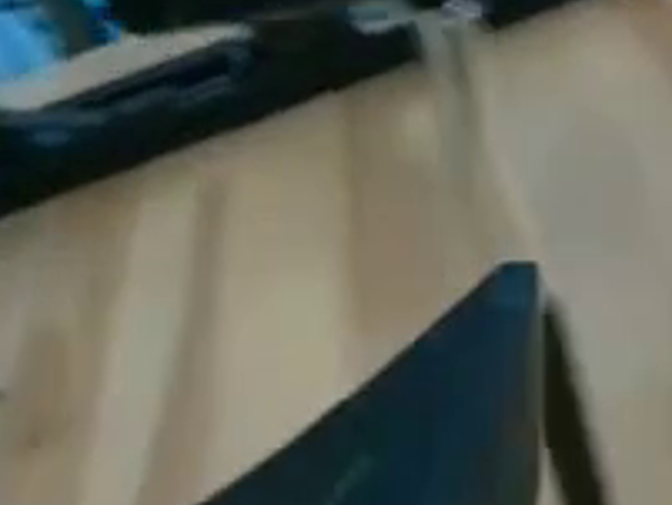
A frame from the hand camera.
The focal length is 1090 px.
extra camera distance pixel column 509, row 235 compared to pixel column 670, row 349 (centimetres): 7.9
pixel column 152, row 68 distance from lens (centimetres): 61.3
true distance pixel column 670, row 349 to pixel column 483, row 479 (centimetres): 26.0
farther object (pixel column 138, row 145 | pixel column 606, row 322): pixel column 138, row 145
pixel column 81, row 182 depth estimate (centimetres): 57.9
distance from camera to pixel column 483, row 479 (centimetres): 7.2
